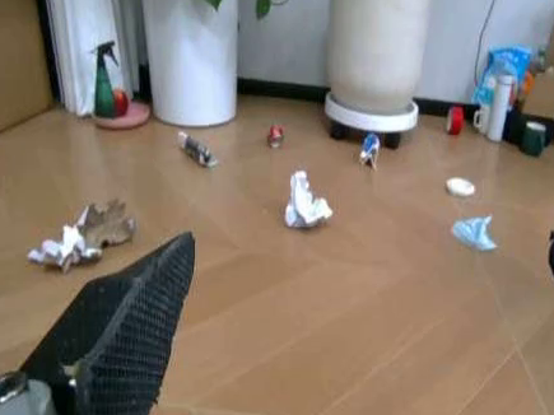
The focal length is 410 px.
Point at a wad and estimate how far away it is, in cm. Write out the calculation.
Pixel: (305, 201)
Opposite edges: (284, 216), (314, 194)
Size in the image = √((314 − 284)² + (216 − 194)²) = 37 px
True size ≈ 10.8 cm
Depth = focal length × true size / size in the image = 410 × 10.8 / 37 = 119.7 cm
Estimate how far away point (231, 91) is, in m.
1.721
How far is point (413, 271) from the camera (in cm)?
101.7
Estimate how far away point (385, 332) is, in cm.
83.5
